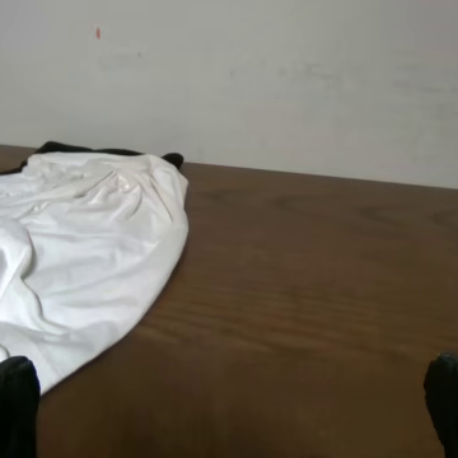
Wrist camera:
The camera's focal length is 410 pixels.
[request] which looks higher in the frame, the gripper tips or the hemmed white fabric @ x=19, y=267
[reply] In the frame, the hemmed white fabric @ x=19, y=267 appears higher than the gripper tips.
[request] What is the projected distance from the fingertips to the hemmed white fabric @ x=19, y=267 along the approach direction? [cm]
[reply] 21.4 centimeters from the fingertips.
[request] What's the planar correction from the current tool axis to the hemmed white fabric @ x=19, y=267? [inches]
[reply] Move 6.8 inches to the left and 4.0 inches down.
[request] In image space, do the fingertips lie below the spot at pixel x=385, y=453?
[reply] No.
